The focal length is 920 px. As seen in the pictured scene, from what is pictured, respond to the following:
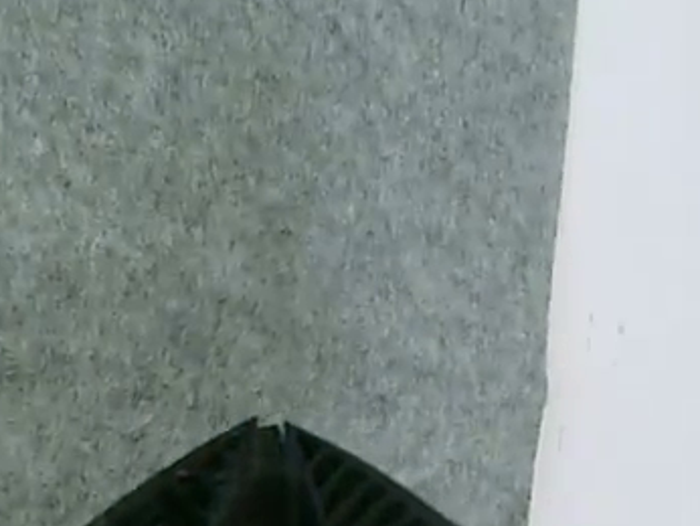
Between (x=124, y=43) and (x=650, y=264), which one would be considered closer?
(x=124, y=43)

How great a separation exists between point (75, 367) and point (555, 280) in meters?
0.243

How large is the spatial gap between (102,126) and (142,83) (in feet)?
0.067

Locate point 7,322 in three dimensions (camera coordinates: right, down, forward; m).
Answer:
(-0.090, 0.016, 0.241)

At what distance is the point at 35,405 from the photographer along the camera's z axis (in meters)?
0.244

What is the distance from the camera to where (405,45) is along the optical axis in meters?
0.362

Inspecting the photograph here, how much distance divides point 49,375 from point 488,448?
0.644ft

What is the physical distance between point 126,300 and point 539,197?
213mm

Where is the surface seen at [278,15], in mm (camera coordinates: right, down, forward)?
(-24, -84, 319)

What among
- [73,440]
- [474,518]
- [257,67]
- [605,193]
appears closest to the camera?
[73,440]

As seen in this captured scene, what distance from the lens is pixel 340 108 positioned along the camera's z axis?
33.6 cm

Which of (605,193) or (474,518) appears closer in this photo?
(474,518)

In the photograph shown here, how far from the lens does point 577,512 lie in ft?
1.363

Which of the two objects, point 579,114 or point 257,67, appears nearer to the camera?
point 257,67

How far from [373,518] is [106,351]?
0.169 m

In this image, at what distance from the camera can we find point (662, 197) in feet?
1.425

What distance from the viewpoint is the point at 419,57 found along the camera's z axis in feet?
1.203

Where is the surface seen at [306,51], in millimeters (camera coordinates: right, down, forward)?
(-15, -74, 326)

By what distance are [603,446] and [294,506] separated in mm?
324

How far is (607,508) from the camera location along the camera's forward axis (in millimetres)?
408

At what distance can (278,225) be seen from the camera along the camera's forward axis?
0.312 metres

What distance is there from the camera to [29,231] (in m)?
0.250

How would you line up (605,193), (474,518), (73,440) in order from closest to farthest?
(73,440) < (474,518) < (605,193)
